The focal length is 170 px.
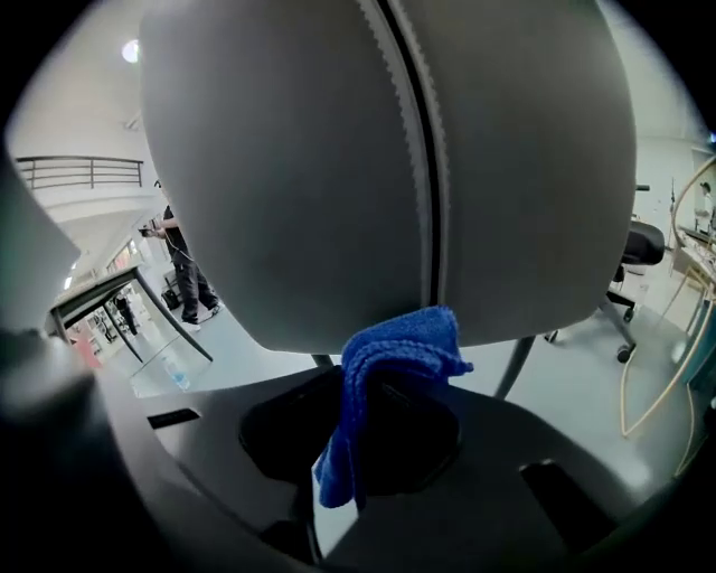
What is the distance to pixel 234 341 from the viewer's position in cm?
109.0

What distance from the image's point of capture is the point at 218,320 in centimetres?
148.1

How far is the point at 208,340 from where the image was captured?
1.153 m

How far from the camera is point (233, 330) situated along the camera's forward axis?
4.093 ft

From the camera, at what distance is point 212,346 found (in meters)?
1.069
